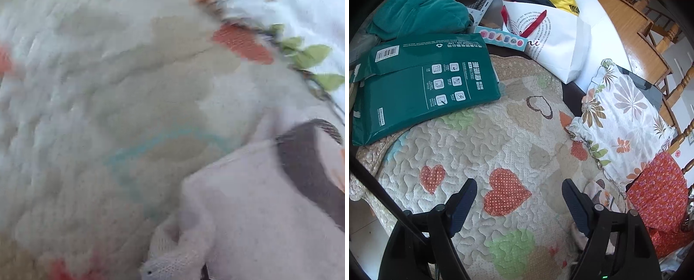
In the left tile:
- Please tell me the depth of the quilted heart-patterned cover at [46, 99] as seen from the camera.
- 5.6 in
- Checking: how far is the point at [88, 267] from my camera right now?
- 3.9 in
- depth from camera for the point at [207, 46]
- 10.2 in
